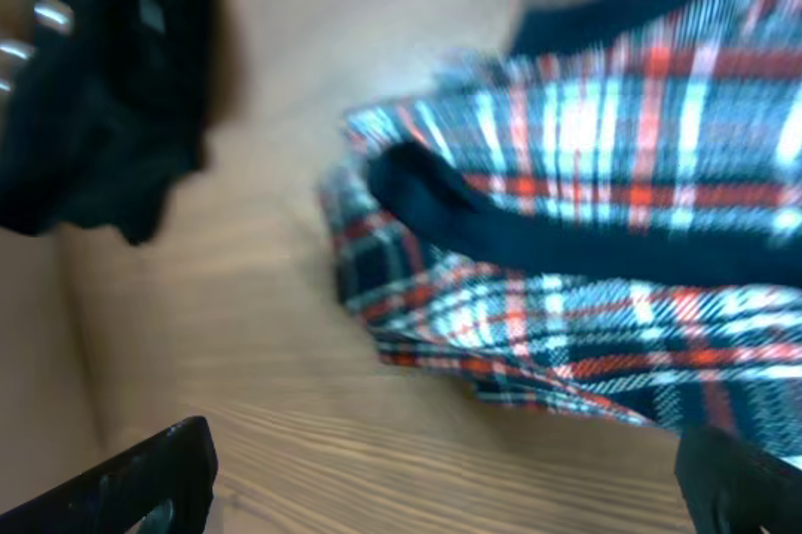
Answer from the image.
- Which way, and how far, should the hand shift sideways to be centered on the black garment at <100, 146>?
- Left by 29.6 centimetres
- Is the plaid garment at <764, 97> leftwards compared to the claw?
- No
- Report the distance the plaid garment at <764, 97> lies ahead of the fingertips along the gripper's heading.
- 6.0 centimetres
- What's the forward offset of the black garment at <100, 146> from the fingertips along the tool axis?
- 32.4 centimetres
